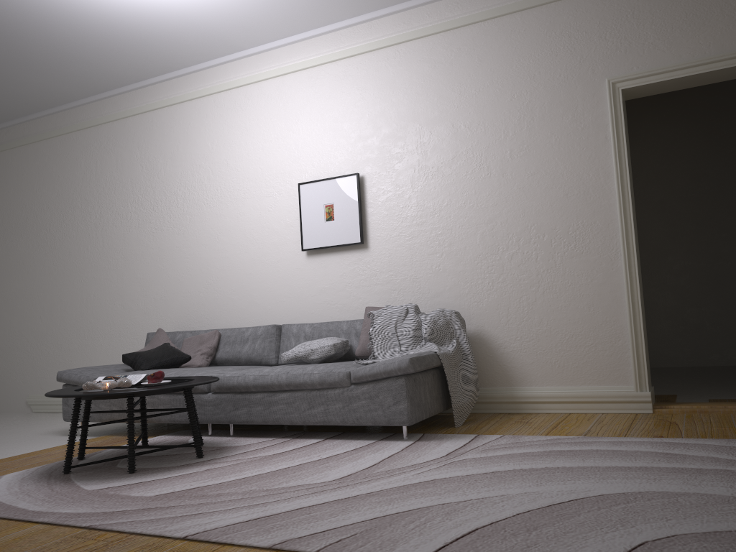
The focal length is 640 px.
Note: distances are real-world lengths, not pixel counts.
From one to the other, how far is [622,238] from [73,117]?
5638mm

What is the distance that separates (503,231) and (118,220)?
3935mm

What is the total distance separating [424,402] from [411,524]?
170cm

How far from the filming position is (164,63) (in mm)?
5842

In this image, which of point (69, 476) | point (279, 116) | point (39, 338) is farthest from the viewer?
point (39, 338)

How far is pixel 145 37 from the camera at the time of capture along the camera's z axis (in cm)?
530

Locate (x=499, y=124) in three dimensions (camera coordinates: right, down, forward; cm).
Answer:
(78, -112, 469)

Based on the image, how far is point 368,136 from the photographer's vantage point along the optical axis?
16.9ft

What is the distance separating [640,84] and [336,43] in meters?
2.46

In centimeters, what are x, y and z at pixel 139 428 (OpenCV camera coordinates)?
(-201, 120, 505)

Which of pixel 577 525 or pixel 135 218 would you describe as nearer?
pixel 577 525

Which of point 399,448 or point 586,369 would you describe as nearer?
point 399,448

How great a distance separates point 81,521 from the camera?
98.2 inches

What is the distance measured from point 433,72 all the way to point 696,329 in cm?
436

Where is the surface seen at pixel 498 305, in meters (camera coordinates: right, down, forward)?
(0.77, 0.21, 4.65)

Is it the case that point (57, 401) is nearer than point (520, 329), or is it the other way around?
point (520, 329)

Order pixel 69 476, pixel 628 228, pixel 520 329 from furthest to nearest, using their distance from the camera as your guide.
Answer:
pixel 520 329, pixel 628 228, pixel 69 476

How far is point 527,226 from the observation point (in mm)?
4574

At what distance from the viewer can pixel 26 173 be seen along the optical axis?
698 centimetres

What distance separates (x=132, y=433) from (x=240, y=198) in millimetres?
2797

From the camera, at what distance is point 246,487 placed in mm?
2859

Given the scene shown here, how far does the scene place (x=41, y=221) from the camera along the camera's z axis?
6851 mm

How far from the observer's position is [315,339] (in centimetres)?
489
